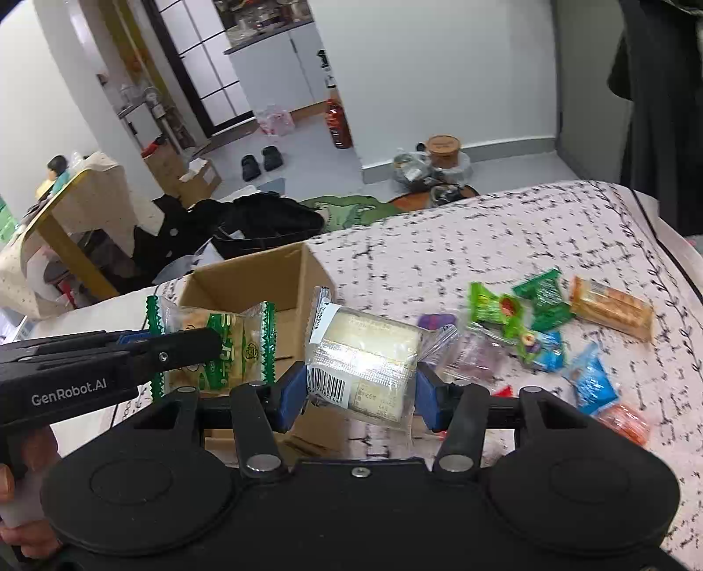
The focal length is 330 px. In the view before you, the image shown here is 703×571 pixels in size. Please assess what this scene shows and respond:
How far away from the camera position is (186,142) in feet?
8.502

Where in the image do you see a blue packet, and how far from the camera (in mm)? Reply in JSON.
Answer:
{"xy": [590, 384], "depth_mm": 216}

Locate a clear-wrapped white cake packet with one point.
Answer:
[364,356]

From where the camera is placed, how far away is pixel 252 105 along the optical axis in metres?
2.141

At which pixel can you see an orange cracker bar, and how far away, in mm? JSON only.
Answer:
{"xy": [610, 308], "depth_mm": 239}

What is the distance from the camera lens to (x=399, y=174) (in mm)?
1201

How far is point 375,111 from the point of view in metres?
1.196

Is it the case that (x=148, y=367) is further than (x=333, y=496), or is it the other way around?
(x=148, y=367)

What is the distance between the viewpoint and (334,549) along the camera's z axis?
1.43 inches

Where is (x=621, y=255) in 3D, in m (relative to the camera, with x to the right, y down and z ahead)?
(0.305, -0.040, 0.294)

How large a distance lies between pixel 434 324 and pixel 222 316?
19.2 cm

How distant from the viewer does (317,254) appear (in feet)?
1.480

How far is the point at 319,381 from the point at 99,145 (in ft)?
5.653

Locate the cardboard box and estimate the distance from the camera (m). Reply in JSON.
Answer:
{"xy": [263, 280], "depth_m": 0.364}

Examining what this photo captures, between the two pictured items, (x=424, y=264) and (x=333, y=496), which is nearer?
(x=333, y=496)

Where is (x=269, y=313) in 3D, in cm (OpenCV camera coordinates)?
(-5.9, 1.5, 20.5)

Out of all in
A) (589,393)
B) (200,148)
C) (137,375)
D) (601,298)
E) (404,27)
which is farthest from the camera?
(200,148)

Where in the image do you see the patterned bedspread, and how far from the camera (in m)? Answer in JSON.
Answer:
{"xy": [527, 228], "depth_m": 0.369}

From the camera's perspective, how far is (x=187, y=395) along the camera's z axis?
0.080 meters

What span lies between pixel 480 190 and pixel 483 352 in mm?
1081

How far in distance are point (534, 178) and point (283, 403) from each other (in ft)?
4.528

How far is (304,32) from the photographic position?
172.9 cm
